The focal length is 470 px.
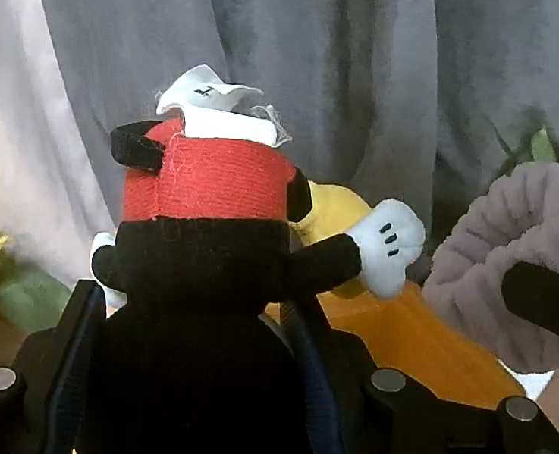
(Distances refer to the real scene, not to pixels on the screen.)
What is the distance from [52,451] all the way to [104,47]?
13.40 inches

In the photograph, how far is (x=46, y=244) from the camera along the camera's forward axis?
0.36 meters

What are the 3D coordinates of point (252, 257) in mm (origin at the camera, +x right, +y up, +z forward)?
(-6, -6, 99)

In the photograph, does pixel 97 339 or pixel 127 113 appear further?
pixel 127 113

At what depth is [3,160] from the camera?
1.033 feet

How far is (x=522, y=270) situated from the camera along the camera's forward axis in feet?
0.41

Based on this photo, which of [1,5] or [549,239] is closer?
[549,239]

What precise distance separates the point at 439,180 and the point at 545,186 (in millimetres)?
375

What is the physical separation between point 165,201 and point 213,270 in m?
0.02

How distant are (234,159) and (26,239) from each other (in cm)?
32.9

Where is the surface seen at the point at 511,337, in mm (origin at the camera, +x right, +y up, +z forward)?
(84, -40, 149)

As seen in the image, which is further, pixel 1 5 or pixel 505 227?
pixel 1 5

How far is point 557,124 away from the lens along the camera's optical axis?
0.41 m

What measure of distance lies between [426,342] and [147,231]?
0.33 m

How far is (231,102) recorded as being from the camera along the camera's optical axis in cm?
11.1

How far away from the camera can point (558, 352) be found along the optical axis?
0.14 metres

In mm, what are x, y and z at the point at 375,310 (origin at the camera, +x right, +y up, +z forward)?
(87, -75, 410)

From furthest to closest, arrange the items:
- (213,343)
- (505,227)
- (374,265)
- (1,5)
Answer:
(1,5) → (505,227) → (374,265) → (213,343)

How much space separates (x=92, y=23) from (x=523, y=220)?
336 millimetres

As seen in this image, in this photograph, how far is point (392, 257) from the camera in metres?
0.12

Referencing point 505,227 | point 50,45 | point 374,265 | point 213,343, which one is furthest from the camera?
point 50,45

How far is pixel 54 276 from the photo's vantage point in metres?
0.38

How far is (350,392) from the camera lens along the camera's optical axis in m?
0.08
